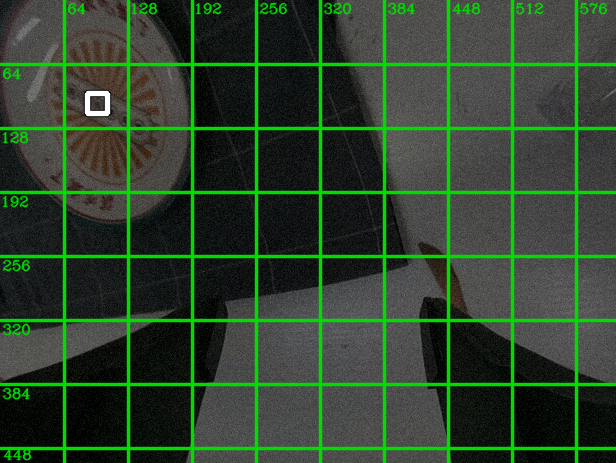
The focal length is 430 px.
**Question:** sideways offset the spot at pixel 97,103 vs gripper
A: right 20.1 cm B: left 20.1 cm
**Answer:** B

